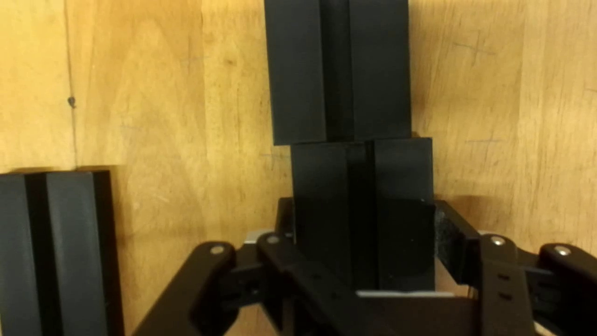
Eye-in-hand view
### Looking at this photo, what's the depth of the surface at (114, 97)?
Looks like 184 mm.

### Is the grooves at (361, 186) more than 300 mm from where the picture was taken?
no

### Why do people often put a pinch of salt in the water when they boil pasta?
The salt seasons the pasta as it cooks, so it tastes better.

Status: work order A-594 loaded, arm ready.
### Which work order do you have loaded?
The loaded work order is A-594.

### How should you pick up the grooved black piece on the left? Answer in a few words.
Squeeze its outer sides gently.

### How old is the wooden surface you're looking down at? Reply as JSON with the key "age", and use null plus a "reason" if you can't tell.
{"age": null, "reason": "I can't tell its age from a photo"}

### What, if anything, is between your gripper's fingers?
A black block with a groove along it is between my fingers.

